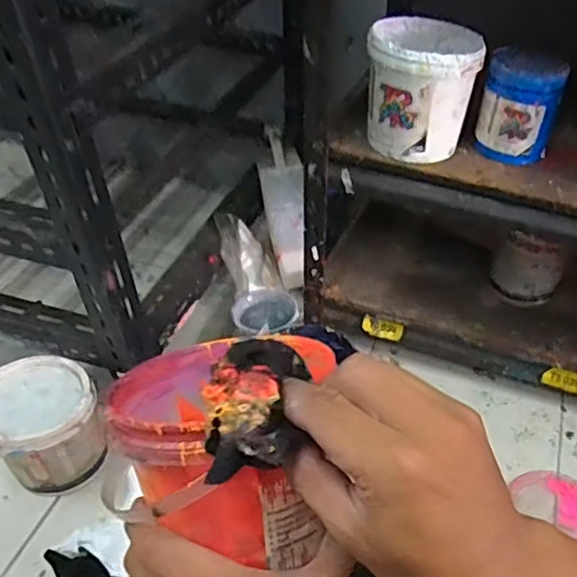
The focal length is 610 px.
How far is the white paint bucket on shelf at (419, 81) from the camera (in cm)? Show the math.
Edges: (426, 17), (426, 164)
Actual span ≈ 17.1 cm
Span in pixels = 164 - 17 = 147 px
Distance from the camera = focal length * actual span / span in pixels = 610 * 17.1 / 147 = 71.0 cm
